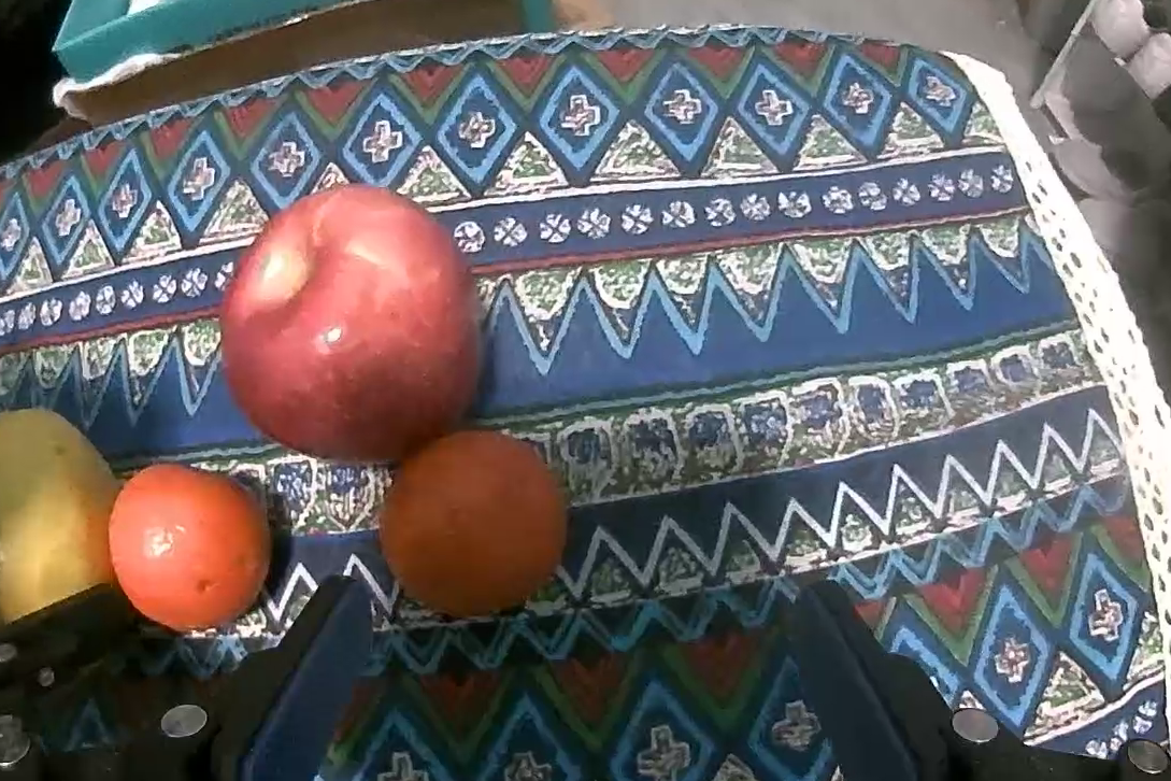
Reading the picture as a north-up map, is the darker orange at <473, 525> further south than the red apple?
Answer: yes
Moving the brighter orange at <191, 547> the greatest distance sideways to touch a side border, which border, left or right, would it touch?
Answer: right
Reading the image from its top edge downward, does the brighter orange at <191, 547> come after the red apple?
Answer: yes
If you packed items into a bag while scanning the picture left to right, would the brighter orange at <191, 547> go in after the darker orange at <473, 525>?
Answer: no
